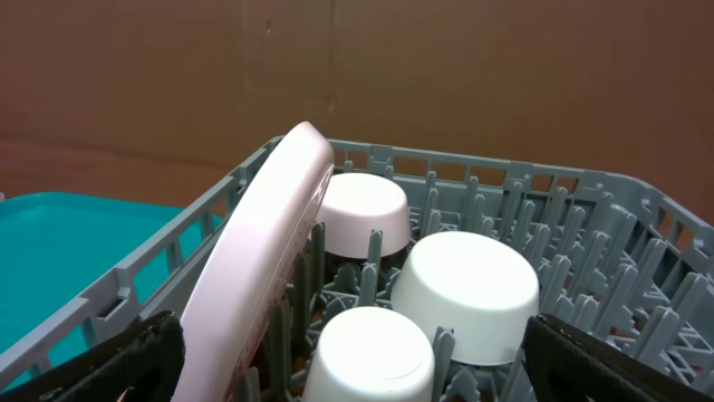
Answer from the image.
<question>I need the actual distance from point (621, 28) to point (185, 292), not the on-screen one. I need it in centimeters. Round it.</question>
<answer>61</answer>
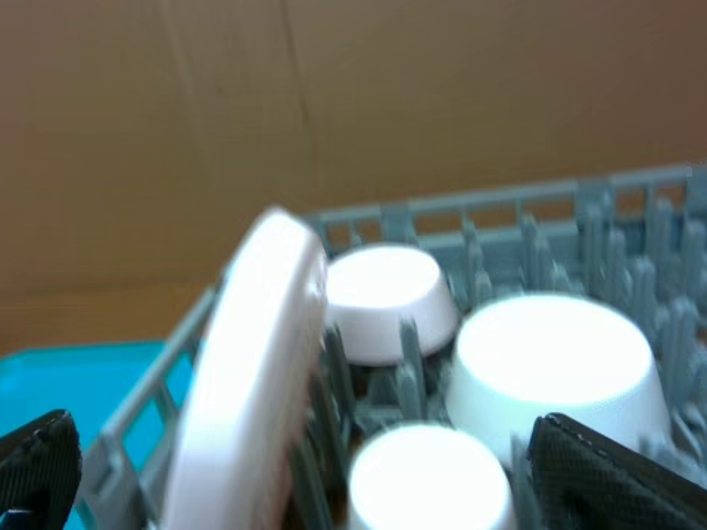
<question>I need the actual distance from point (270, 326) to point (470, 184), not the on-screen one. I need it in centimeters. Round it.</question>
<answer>47</answer>
